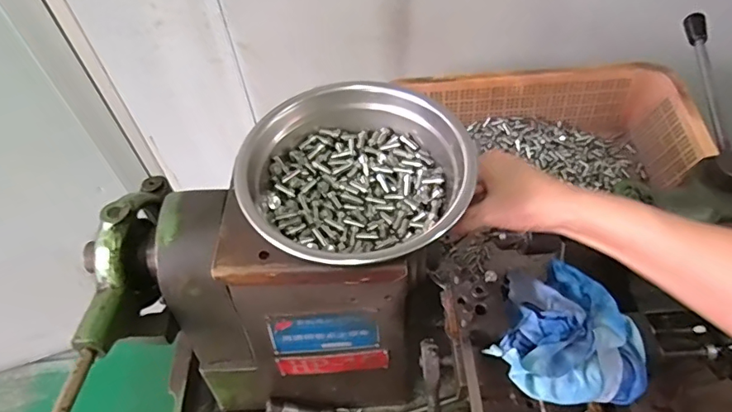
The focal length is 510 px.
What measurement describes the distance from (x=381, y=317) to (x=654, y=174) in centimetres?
50.0

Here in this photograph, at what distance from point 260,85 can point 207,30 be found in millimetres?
119

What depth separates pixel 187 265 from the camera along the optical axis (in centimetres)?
42.3

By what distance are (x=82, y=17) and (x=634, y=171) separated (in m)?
0.83

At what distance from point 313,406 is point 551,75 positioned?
1.799 feet

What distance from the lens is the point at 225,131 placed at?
95.3cm

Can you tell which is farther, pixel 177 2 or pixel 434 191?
pixel 177 2

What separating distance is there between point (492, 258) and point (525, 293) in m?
0.09

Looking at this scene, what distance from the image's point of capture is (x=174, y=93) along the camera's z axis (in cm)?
87.1

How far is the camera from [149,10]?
0.73 m

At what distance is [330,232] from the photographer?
386mm

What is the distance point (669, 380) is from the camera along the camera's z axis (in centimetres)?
52.1

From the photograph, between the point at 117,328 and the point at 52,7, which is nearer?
the point at 117,328

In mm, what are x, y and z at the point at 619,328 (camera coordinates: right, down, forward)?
(200, 96, 402)

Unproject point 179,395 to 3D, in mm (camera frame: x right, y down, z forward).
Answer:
(-216, 220, 591)

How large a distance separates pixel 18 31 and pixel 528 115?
743 mm

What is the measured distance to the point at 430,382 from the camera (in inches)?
19.06

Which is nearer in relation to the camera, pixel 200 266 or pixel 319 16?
pixel 200 266

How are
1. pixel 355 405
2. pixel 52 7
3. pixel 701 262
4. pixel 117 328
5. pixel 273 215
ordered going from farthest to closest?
pixel 52 7
pixel 355 405
pixel 117 328
pixel 273 215
pixel 701 262

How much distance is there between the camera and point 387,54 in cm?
82.2

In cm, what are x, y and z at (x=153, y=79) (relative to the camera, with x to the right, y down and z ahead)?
(-34.9, -20.8, 83.6)

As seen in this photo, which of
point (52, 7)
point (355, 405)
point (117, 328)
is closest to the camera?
point (117, 328)

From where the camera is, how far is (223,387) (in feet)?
1.84
